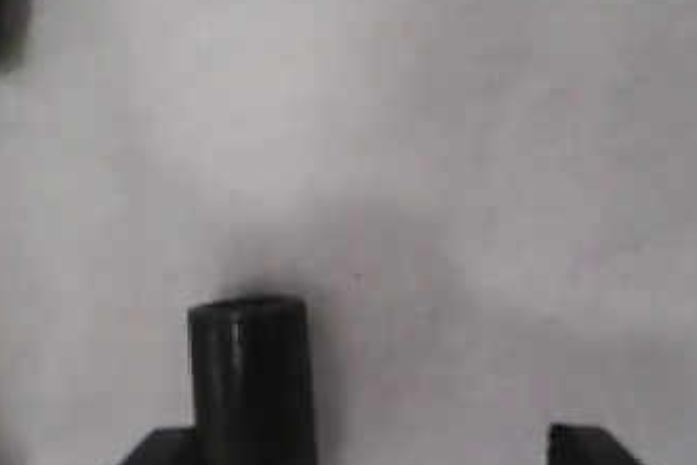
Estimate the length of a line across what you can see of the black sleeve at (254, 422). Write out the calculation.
Physical size ≈ 1.7 cm
Edge pixels: (192, 427), (314, 419)
Size in the image = √((314 - 192)² + (427 - 419)²) = 122 px
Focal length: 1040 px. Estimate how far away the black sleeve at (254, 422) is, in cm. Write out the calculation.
Distance = focal length × physical size / size in the image = 1040 × 1.7 / 122 = 14.5 cm
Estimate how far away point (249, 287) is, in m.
0.152
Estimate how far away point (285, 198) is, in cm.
15.1
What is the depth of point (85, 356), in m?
0.154
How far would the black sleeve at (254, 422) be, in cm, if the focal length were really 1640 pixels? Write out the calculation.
Distance = focal length × physical size / size in the image = 1640 × 1.7 / 122 = 22.9 cm
